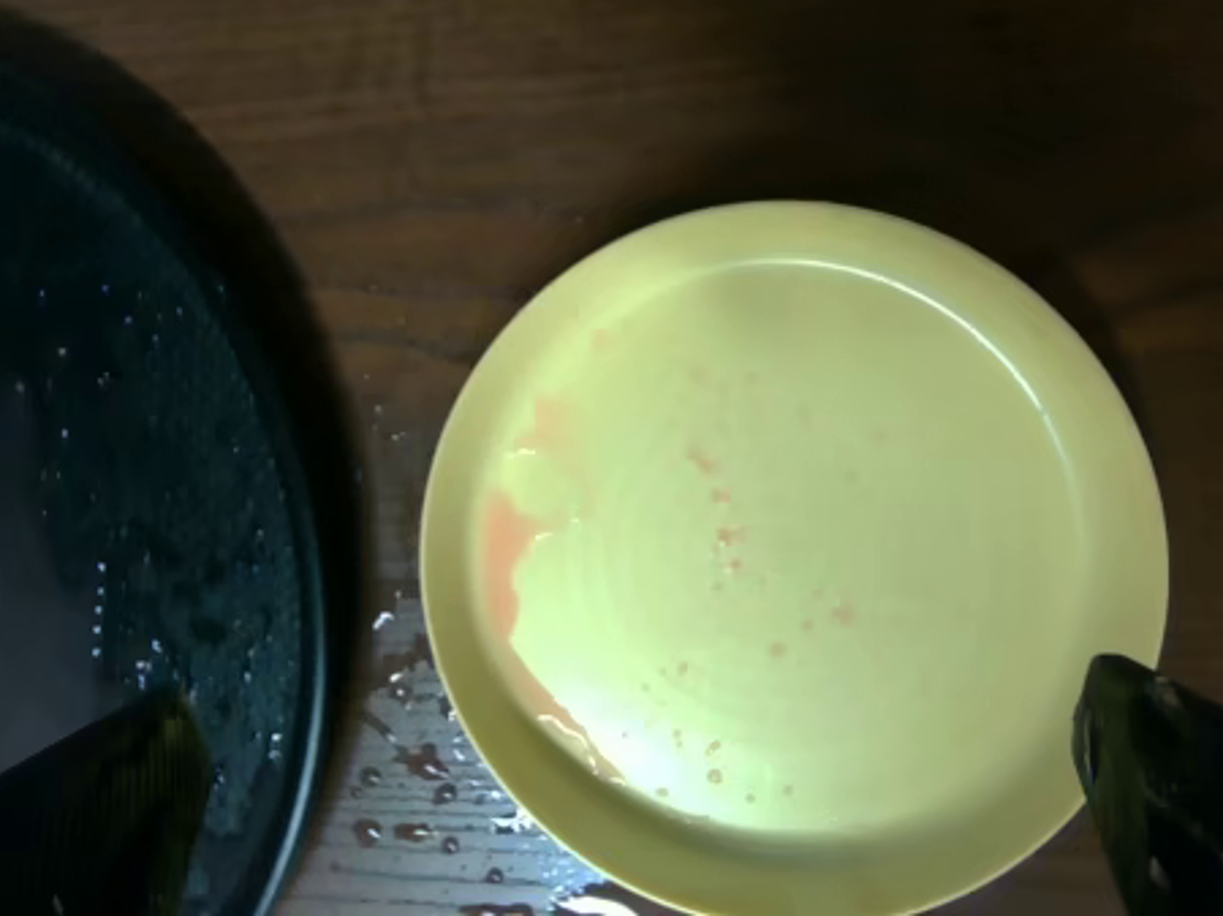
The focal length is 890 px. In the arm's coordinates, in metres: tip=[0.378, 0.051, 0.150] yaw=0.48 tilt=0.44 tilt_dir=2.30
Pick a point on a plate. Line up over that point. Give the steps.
Plate: at (794, 531)
Where the gripper would land: (679, 548)
Error right in the image ~ 0.032 m
Error up in the image ~ 0.006 m
Image right, in the arm's axes = (cos(yaw), sin(yaw)) = (cos(0.48), sin(0.48)) = (0.887, 0.462)
Image up, in the arm's axes = (-sin(yaw), cos(yaw)) = (-0.462, 0.887)
Move = error right * image right + error up * image up = 0.032 * (0.887, 0.462) + 0.006 * (-0.462, 0.887) = (0.026, 0.020) m
New position = tip + move = (0.378, 0.051) + (0.026, 0.020) = (0.404, 0.071) m
Distance to move = sqrt(0.026**2 + 0.020**2) = 0.033 m
Lined up already (within 0.02 m)? 0.033 >= 0.02, so no
